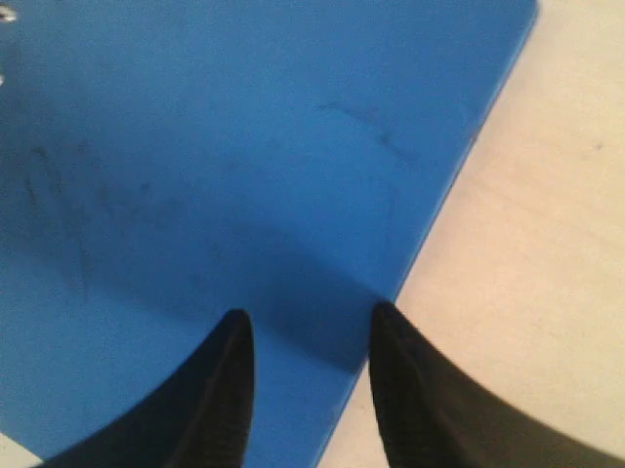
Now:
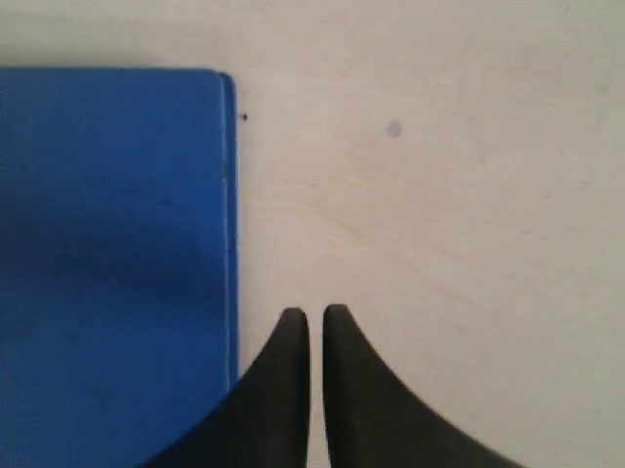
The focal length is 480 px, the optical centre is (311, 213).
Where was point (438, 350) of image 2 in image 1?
out of view
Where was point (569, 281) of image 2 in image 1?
out of view
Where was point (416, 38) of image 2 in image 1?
out of view
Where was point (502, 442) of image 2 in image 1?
out of view
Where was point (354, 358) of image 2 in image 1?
on the gripper
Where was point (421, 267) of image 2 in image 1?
out of view
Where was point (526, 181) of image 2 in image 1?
out of view
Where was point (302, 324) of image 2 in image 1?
on the gripper
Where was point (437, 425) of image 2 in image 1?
on the gripper
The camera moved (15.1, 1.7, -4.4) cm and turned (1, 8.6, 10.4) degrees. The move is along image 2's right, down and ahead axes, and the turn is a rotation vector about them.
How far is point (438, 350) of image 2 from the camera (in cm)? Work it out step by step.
In image 1: out of view, so can't triangulate
Depth by eye ≈ 14.3 cm
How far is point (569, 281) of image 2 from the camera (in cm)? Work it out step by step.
In image 1: out of view, so can't triangulate
Depth by eye ≈ 13.3 cm
